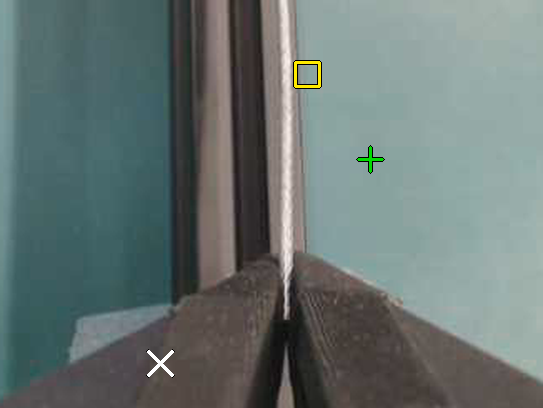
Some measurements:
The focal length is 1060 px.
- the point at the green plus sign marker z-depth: 232 millimeters
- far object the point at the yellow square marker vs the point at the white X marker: The point at the yellow square marker
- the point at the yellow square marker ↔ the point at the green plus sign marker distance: 23 millimeters
